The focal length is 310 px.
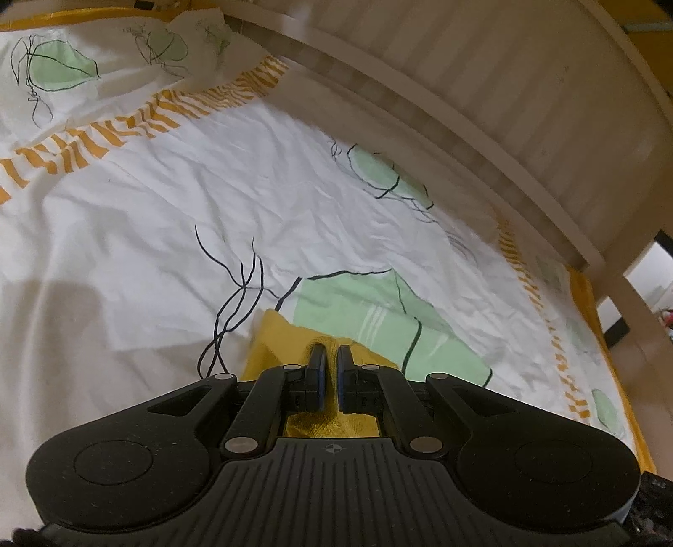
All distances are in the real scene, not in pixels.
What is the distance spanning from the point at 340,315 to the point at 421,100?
2.753ft

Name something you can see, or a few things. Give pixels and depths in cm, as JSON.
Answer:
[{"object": "bedsheet", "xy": [168, 236], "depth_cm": 23.6}, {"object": "yellow garment", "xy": [274, 337], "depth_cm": 21.5}]

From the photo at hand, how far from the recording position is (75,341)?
5.28 inches

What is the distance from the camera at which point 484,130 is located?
0.858 meters

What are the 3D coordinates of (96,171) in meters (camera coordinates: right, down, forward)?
(-0.234, -0.110, 0.232)

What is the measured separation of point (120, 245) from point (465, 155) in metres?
1.013

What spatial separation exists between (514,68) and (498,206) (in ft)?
1.618

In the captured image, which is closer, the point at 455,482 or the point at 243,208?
the point at 455,482

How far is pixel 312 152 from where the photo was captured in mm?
533

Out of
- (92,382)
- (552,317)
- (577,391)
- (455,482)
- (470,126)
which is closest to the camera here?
(455,482)

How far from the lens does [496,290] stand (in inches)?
20.67

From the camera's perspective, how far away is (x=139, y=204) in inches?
9.37

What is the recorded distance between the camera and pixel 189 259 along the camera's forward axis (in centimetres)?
23.4

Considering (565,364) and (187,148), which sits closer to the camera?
(187,148)

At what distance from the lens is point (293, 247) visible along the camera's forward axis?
32.2 cm

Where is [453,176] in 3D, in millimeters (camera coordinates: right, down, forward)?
(361, -315, 849)

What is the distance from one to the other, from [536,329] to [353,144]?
22.65 inches

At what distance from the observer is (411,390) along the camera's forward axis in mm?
86
